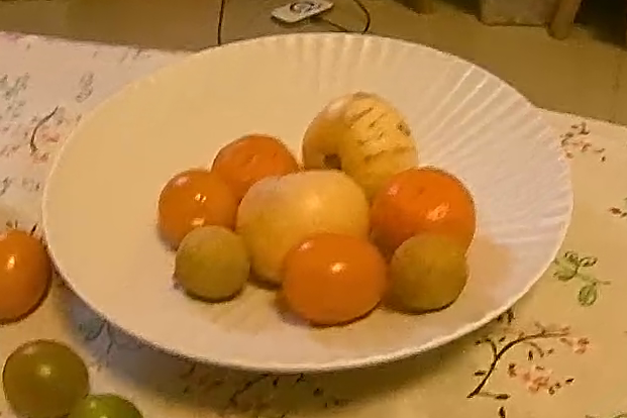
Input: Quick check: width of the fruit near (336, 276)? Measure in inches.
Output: 1.4 inches
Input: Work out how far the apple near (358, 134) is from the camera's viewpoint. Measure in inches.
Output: 11.5 inches
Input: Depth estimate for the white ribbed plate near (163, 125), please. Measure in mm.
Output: 337 millimeters
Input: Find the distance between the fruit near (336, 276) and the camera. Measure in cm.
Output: 24.2 centimeters
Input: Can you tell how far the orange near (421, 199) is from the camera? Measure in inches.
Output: 10.3 inches
